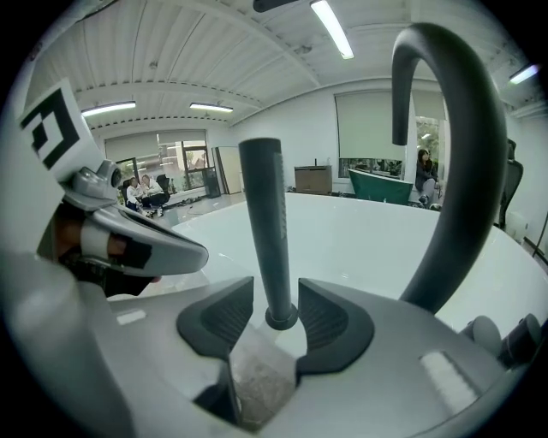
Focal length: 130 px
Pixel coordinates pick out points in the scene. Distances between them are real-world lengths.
Measured point to point, pixel <379, 145> and pixel <328, 145> are 1.14 metres apart.
Seen from the camera, pixel <296, 173> lies at a depth of 2.80 metres.
Measured from the camera, pixel <328, 145> is 2.67 metres away.
